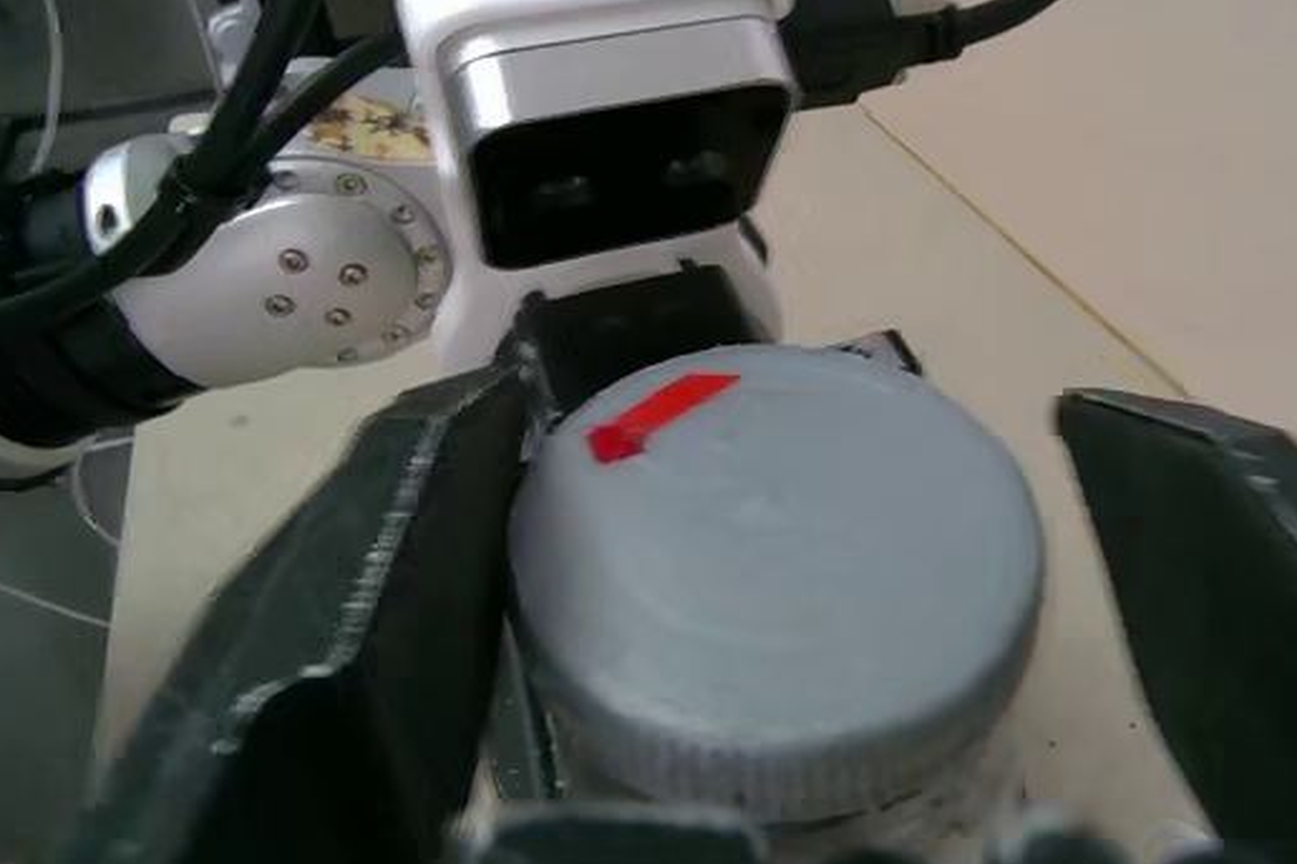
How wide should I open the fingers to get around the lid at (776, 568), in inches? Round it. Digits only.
2
